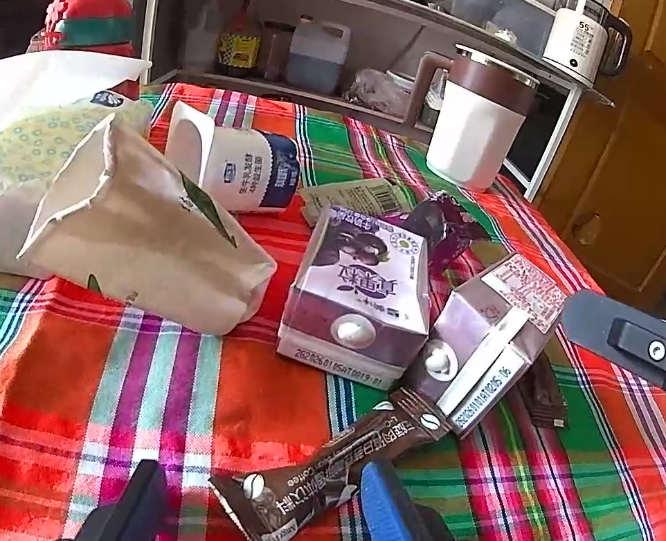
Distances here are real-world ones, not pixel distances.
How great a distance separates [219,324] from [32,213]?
89 millimetres

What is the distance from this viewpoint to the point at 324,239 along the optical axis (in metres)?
0.169

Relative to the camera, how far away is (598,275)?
4.343ft

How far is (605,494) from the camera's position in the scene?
0.152 meters

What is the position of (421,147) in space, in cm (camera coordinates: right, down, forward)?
(10.1, -13.9, 45.8)

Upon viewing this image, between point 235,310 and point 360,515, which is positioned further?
point 235,310

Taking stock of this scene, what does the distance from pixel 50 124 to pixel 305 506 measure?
202 mm

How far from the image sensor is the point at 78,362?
0.128 metres

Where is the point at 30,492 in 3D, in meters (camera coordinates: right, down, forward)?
(-0.086, 0.061, 0.087)

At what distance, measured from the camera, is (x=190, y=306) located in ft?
0.480

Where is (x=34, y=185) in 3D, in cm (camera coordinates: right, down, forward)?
(-11.3, -4.0, 13.6)

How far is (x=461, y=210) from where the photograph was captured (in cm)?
22.8

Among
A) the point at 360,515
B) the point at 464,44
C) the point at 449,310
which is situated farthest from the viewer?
the point at 464,44

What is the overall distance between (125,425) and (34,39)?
1040 mm

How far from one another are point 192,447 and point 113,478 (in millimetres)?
27

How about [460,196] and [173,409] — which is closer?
[173,409]

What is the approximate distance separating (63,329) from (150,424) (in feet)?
0.176

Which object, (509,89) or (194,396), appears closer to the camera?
(194,396)

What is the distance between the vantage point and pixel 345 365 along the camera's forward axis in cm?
15.5

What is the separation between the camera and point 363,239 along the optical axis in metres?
0.180

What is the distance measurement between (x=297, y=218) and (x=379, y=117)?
1.054 meters

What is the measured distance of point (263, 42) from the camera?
1.077 m

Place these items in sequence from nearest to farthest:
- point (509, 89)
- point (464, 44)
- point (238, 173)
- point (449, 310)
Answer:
1. point (449, 310)
2. point (238, 173)
3. point (509, 89)
4. point (464, 44)
